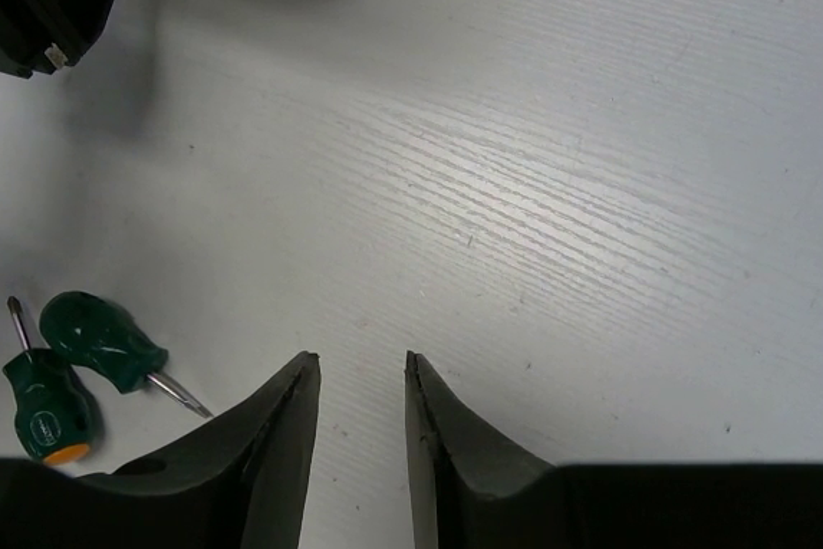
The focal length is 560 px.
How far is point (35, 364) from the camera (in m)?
0.288
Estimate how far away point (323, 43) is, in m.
0.272
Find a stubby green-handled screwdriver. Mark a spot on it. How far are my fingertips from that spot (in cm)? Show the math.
Where the fingertips would meet: pixel (361, 367), depth ≈ 14.9 cm
Stubby green-handled screwdriver: pixel (89, 331), depth ≈ 27.2 cm
Forward = object depth - fingertip depth = 27.2 - 14.9 = 12.3 cm
Right of the fingertips ≈ -13.7 cm
Down from the fingertips ≈ -0.4 cm
Total distance = √(forward² + right² + down²) = √(12.3² + (-13.7)² + (-0.4)²) = 18.4 cm
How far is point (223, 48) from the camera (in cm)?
28.5
